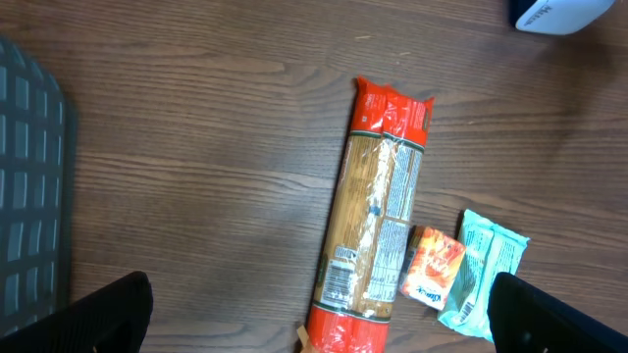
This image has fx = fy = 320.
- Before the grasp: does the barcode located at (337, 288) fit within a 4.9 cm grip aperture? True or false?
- true
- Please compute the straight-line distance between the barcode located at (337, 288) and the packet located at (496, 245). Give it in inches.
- Best guess: 7.2 in.
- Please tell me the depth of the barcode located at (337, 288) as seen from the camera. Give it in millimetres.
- It's 316 mm away.
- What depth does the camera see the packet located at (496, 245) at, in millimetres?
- 348 mm from the camera.
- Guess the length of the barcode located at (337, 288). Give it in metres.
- About 0.041 m, I think.
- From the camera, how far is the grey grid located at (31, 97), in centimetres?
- Depth: 25.1 cm.
